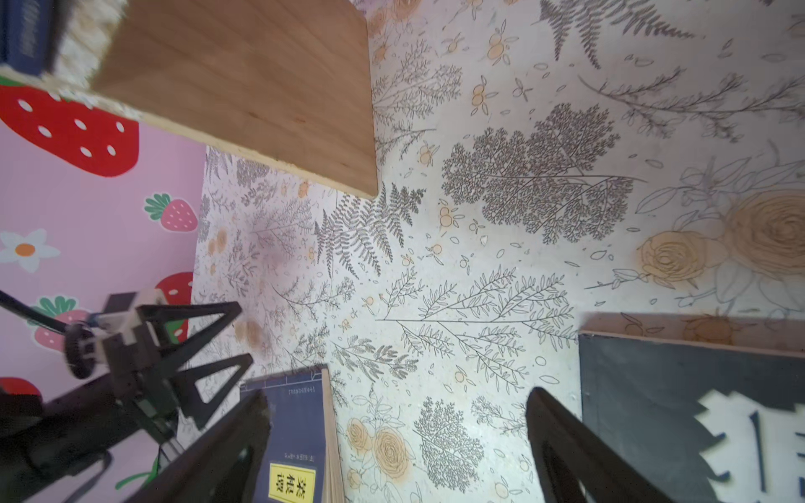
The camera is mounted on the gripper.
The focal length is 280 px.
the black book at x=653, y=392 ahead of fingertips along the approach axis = 1.5 in
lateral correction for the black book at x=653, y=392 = right
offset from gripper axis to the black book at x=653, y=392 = 5.2 in right, then 1.6 in down
